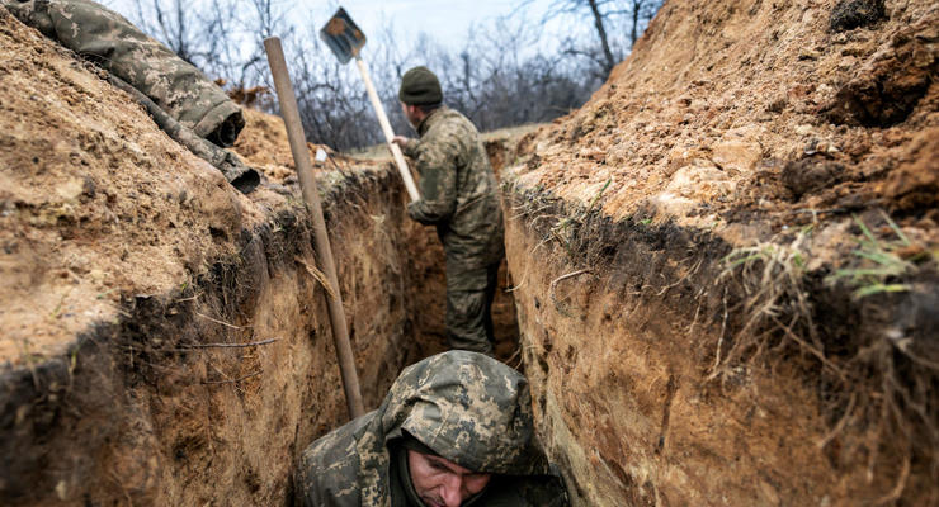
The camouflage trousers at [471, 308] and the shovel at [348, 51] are 1.65 m apart.
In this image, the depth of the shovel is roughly 3.45 m.
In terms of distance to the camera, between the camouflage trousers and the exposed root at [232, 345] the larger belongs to the camouflage trousers.
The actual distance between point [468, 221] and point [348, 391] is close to 1.15 m.
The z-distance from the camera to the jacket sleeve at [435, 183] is 2.89 m.
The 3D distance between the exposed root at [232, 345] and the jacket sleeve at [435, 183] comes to 1.68 m.
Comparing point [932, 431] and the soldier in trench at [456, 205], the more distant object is the soldier in trench at [456, 205].
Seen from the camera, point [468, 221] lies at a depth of 3.05 m.
